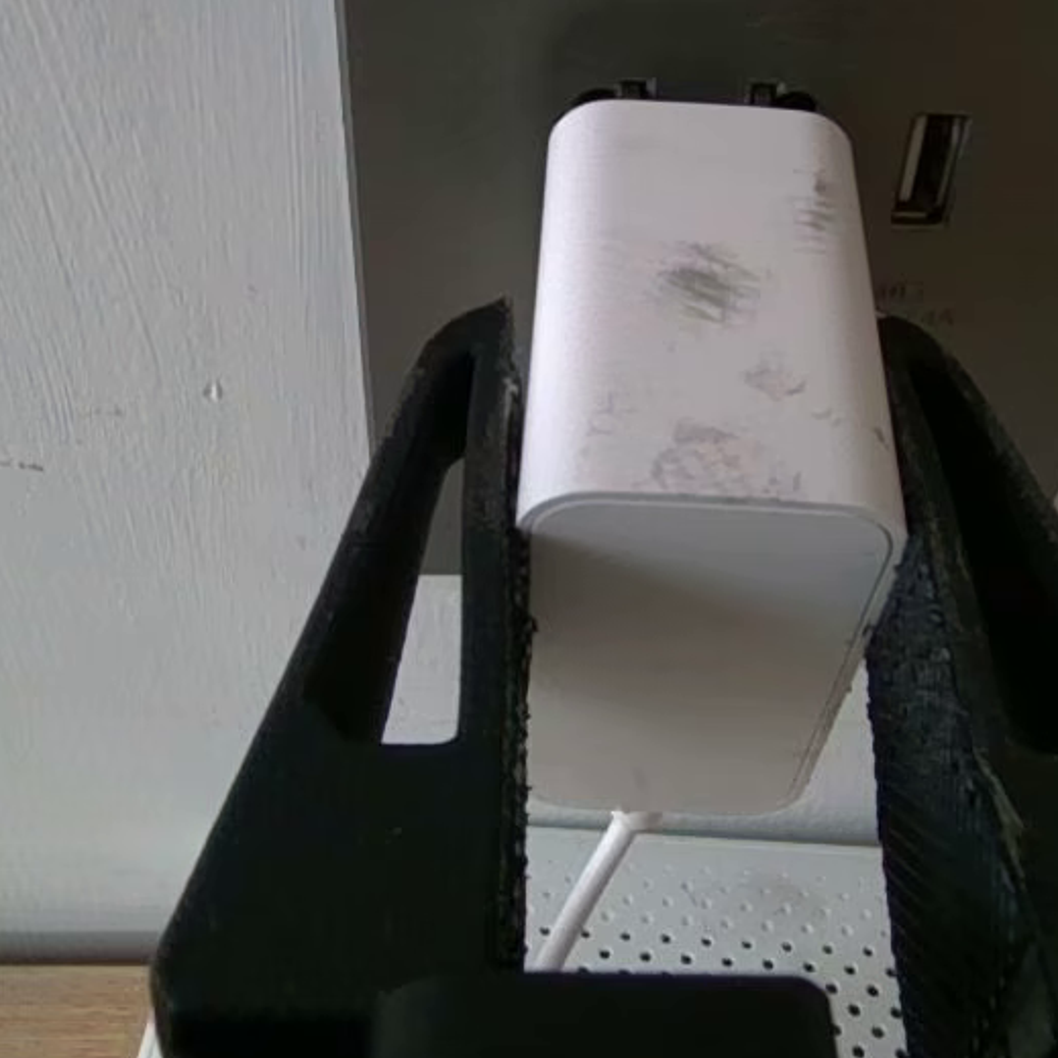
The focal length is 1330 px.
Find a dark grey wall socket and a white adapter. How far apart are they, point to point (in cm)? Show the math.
Dark grey wall socket: pixel (985, 17), depth ≈ 12.4 cm
White adapter: pixel (714, 522), depth ≈ 9.5 cm
Offset in the image plane ≈ 5.3 cm
Depth offset = 12.4 − 9.5 = 2.9 cm
Distance = √(offset in the image plane² + depth offset²) = √(5.3² + 2.9²) = 6.0 cm
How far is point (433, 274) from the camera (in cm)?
14.0
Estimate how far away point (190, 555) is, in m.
0.177
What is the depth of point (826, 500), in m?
0.094
